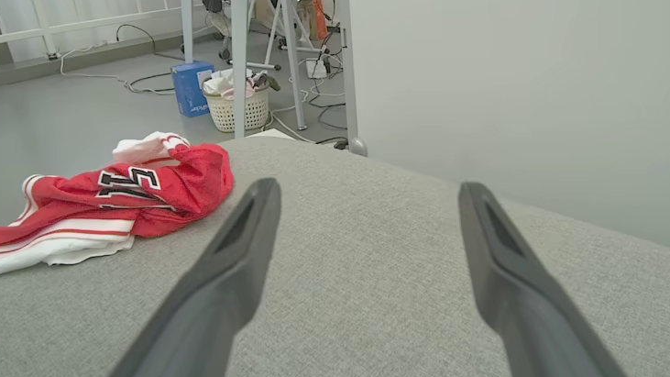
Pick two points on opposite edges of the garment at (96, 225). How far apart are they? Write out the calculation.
Actual span ≈ 7.3 cm
Edge pixels: (77, 174), (107, 255)
Span in the image = √((107 - 77)² + (255 - 174)²) = 86 px
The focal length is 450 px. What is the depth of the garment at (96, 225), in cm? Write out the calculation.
Distance = focal length · actual span / span in the image = 450 · 7.3 / 86 = 38.2 cm
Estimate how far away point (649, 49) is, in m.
0.486
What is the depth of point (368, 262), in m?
0.343
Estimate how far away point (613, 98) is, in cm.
53.1
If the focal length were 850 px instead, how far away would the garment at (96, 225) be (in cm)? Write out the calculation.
Distance = focal length · actual span / span in the image = 850 · 7.3 / 86 = 72.2 cm
